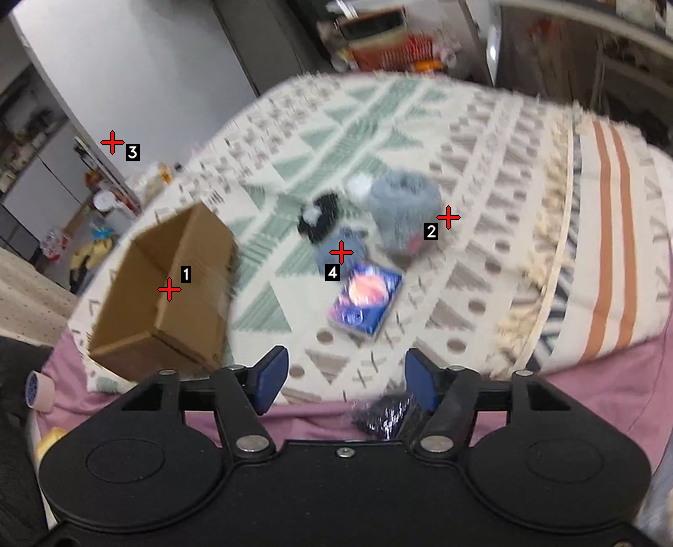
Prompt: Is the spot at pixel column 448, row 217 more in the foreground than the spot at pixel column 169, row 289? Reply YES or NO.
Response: NO

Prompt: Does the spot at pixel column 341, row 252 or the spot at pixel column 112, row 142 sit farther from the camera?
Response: The spot at pixel column 112, row 142

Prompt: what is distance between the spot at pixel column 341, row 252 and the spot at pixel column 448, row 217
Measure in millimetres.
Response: 134 mm

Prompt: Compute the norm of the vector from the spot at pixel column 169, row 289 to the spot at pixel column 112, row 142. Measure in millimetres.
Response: 1381 mm

